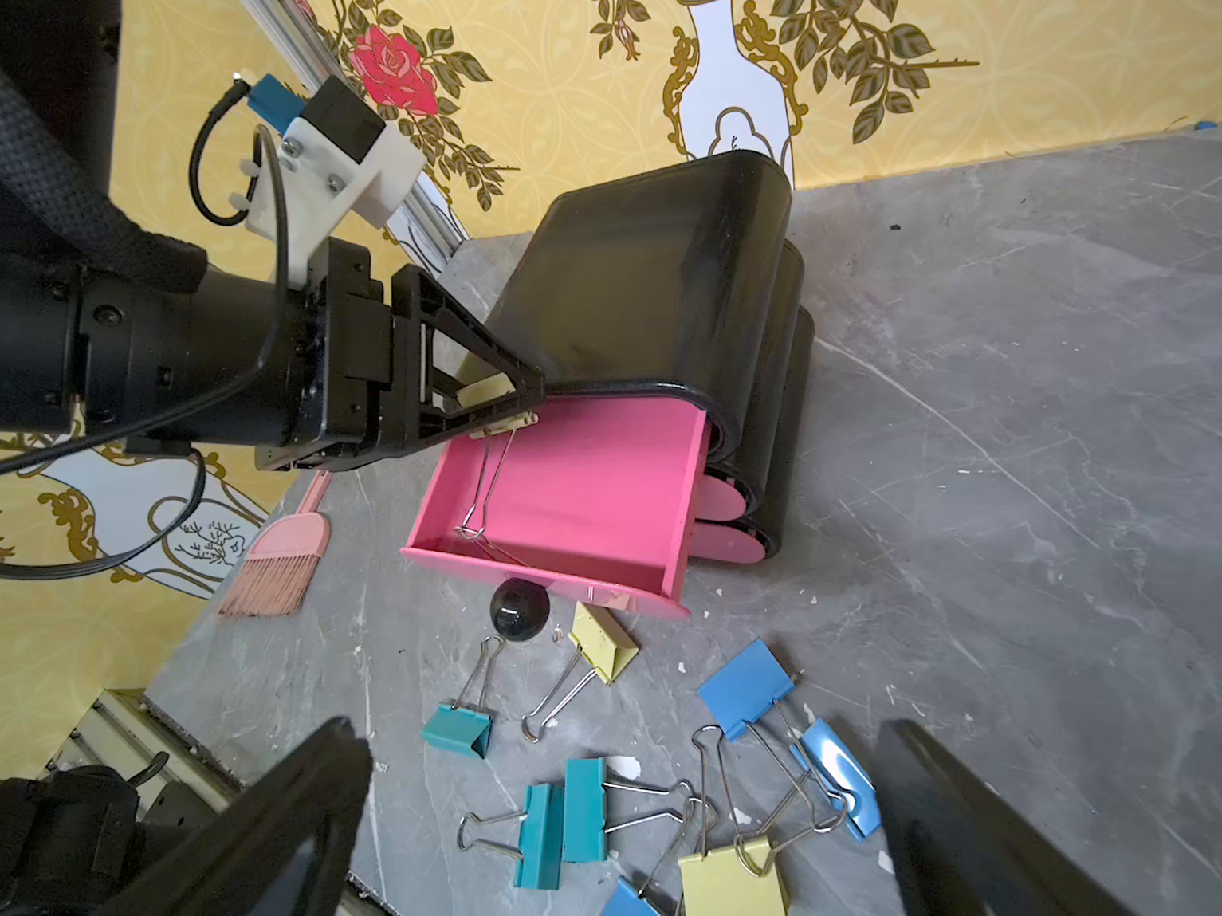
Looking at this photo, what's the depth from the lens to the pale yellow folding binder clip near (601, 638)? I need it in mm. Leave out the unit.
380
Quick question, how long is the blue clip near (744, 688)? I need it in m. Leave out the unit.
0.050
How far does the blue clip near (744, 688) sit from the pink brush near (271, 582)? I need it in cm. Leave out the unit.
51.0
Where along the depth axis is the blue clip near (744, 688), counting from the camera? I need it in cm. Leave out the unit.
32.8
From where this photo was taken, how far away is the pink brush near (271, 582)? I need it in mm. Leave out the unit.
576
